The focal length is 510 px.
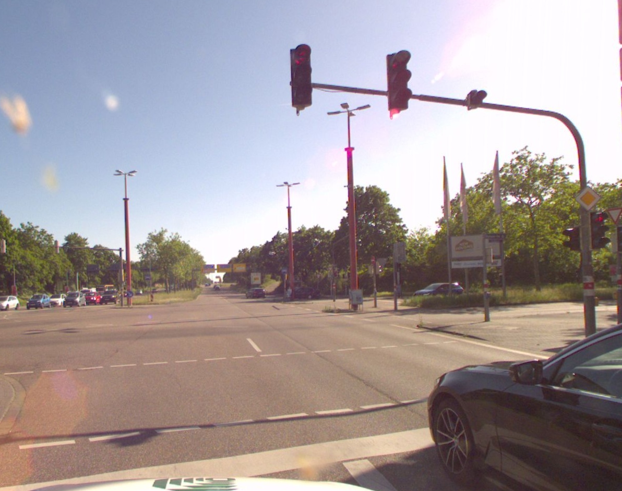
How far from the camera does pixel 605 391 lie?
129 inches

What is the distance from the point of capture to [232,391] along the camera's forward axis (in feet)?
24.5

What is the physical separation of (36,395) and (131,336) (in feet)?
29.6

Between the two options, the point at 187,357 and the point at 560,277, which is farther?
the point at 560,277

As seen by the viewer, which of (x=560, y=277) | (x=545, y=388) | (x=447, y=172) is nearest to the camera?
(x=545, y=388)

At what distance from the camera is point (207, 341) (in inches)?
558

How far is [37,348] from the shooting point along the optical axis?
1223 centimetres

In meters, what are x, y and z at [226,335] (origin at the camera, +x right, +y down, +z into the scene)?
(-2.77, 2.85, 15.91)

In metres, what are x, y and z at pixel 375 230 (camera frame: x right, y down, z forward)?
(7.13, -1.68, 66.94)

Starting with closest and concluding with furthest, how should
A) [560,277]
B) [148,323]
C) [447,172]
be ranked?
1. [148,323]
2. [447,172]
3. [560,277]

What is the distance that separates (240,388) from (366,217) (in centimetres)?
6107

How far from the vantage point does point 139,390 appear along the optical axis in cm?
739

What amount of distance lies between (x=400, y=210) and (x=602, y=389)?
69.7 meters

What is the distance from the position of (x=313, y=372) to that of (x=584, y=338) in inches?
255

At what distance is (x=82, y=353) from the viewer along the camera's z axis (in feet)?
37.5

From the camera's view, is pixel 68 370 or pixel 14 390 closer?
pixel 14 390

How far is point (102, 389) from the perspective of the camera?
23.8 ft

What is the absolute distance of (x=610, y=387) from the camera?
3.36 meters

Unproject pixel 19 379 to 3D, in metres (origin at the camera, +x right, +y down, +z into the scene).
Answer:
(-5.15, 2.33, 7.89)

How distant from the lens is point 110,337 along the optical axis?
15.2m

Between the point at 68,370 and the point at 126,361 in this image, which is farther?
the point at 126,361

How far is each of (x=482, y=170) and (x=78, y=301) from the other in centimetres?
3710

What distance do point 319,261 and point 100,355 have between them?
66.7 m
